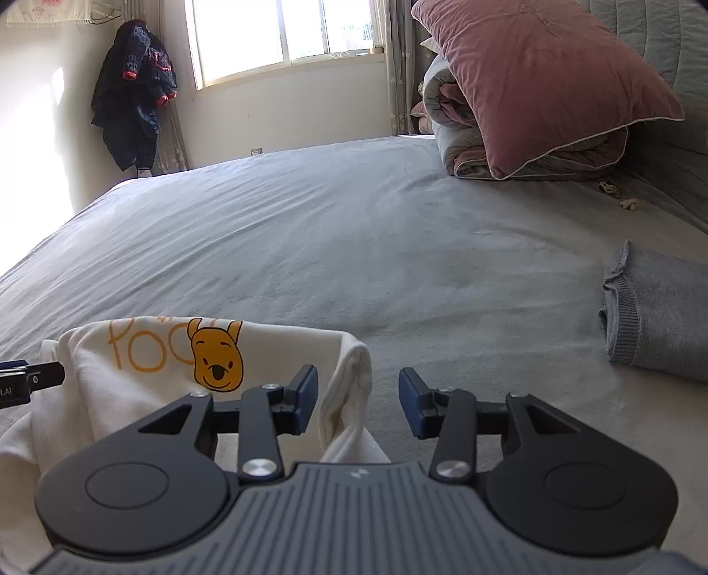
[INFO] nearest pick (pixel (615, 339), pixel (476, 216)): pixel (615, 339)
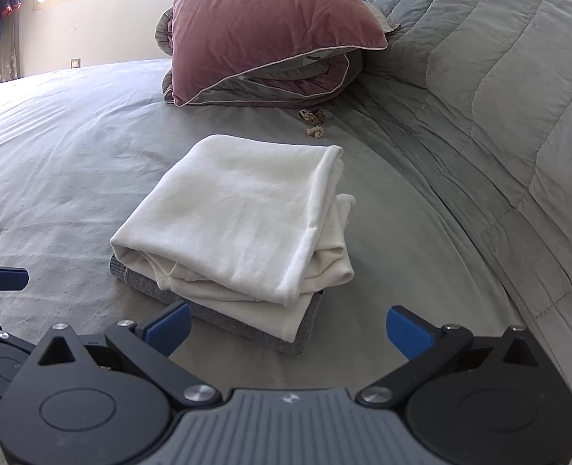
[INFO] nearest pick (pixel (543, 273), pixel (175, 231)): pixel (175, 231)
